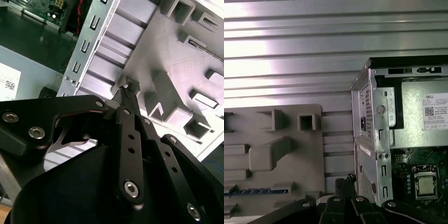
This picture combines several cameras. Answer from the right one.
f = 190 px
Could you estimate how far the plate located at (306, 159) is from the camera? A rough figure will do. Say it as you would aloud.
Thirty-five centimetres.
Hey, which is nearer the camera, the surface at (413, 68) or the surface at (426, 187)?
The surface at (413, 68).
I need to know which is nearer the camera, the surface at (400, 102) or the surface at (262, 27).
The surface at (400, 102).
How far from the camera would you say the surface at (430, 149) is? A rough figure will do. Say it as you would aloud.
Thirty-six centimetres.
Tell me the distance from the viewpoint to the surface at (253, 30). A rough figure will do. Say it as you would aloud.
Thirty-seven centimetres.
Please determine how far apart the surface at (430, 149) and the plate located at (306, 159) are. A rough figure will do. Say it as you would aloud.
Twenty-four centimetres.
